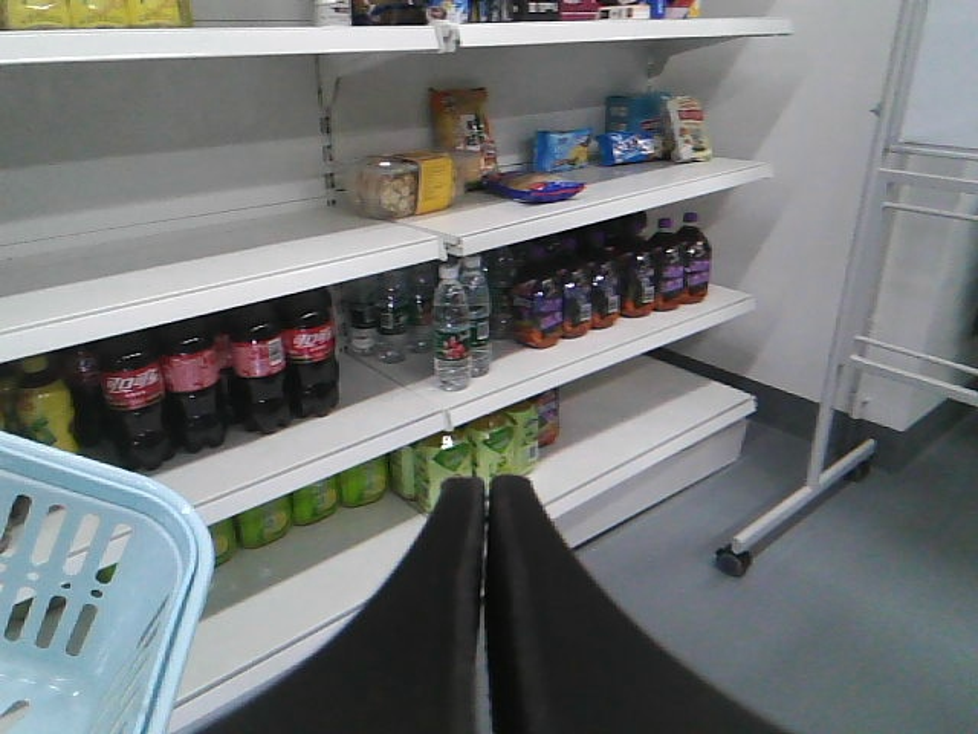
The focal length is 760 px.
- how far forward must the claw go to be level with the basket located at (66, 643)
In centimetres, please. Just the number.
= 22.2
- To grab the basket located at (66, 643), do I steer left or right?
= left
